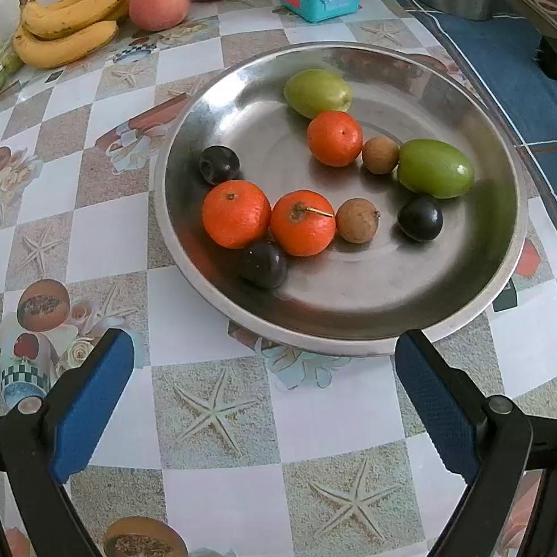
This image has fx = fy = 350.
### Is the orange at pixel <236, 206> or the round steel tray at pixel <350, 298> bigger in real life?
The round steel tray

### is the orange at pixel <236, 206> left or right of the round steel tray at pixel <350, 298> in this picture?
Left

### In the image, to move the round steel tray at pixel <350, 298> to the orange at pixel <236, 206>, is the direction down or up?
Up

